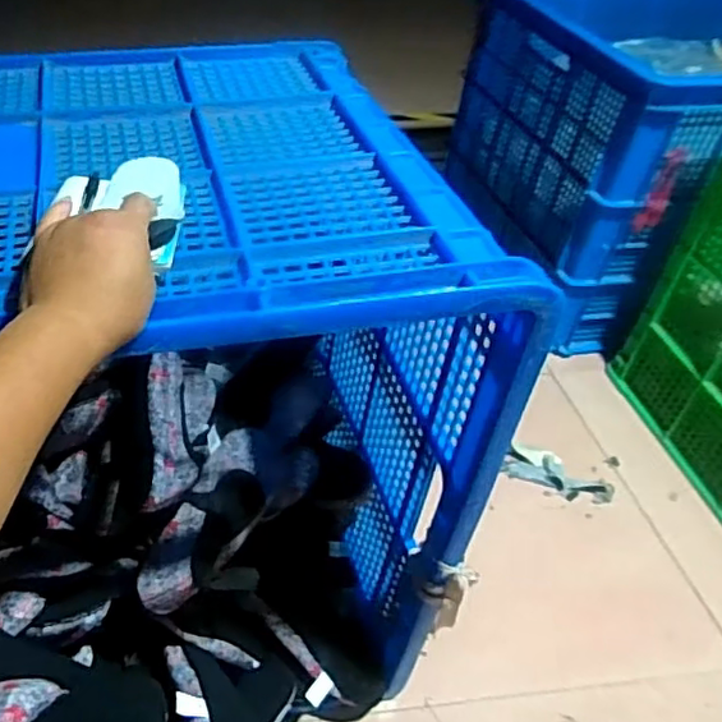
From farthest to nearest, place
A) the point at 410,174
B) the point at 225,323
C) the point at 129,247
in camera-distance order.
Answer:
the point at 410,174
the point at 225,323
the point at 129,247

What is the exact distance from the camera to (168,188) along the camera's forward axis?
0.575 m

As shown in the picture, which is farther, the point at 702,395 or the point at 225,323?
the point at 702,395

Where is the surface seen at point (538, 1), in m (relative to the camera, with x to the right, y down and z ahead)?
(0.314, -0.684, 1.479)

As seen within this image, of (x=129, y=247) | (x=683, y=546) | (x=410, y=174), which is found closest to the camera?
(x=129, y=247)

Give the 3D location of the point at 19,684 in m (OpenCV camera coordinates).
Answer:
(-0.260, 0.245, 0.493)

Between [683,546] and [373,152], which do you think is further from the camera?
[683,546]

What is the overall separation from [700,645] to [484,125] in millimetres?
1096

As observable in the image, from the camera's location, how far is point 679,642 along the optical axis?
1.095 meters

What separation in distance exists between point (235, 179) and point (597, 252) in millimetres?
912

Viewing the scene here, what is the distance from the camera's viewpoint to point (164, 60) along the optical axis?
840 millimetres

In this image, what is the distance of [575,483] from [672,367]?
0.289m

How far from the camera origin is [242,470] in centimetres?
78.7

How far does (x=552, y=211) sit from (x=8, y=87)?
104.5 centimetres

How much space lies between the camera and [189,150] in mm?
686

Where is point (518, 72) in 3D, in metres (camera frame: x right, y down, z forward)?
(0.292, -0.581, 1.549)

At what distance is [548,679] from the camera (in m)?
1.026

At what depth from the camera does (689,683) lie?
103.6 cm

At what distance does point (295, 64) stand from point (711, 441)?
941 millimetres

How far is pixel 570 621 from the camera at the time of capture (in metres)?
1.076

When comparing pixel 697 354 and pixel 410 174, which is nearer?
pixel 410 174

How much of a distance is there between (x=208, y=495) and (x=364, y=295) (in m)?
0.348

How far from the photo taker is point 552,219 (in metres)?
1.480
